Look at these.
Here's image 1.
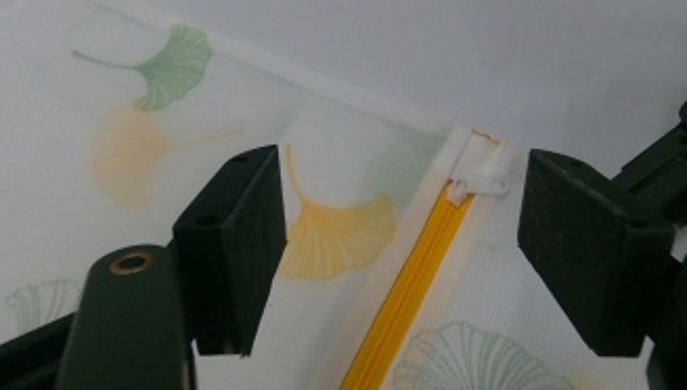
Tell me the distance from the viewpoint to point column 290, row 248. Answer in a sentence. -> The distance between the lens and point column 290, row 248 is 16.5 cm.
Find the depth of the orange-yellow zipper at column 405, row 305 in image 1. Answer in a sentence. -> The estimated depth of the orange-yellow zipper at column 405, row 305 in image 1 from the camera is 15.3 cm.
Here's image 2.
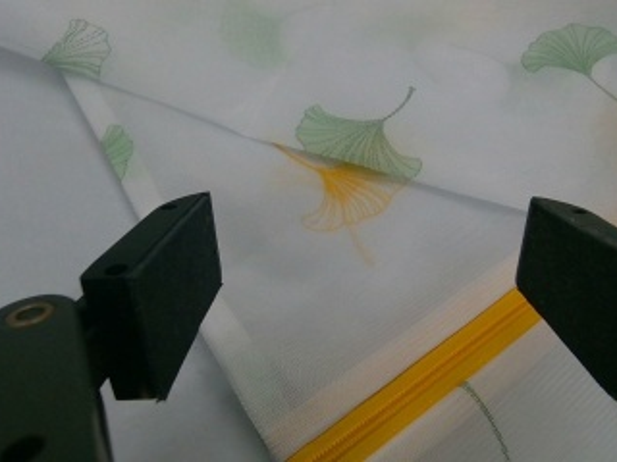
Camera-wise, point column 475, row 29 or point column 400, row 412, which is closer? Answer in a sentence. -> Of point column 475, row 29 and point column 400, row 412, the camera is closer to point column 400, row 412.
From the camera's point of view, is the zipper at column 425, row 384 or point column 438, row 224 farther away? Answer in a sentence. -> Between point column 438, row 224 and the zipper at column 425, row 384, the more distant from the lens is point column 438, row 224.
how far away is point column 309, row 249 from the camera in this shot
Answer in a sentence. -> The z-distance from the camera to point column 309, row 249 is 14.9 cm.
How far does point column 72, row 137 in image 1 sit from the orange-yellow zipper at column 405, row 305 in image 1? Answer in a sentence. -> The distance from the orange-yellow zipper at column 405, row 305 in image 1 to point column 72, row 137 in image 1 is 15.1 cm.
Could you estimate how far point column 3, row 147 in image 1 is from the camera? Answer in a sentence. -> Point column 3, row 147 in image 1 appears at a camera distance of 19.0 cm.
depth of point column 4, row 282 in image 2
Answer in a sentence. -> The depth at point column 4, row 282 in image 2 is 14.9 cm.
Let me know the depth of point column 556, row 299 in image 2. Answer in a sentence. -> Along the camera's viewing axis, point column 556, row 299 in image 2 is 8.9 cm out.
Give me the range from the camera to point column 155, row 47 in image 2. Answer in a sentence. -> Point column 155, row 47 in image 2 is at a depth of 21.7 cm.
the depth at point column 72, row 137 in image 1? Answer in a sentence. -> Seen from the camera, point column 72, row 137 in image 1 lies at a depth of 19.3 cm.
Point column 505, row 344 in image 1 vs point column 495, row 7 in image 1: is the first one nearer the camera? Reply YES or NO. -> YES
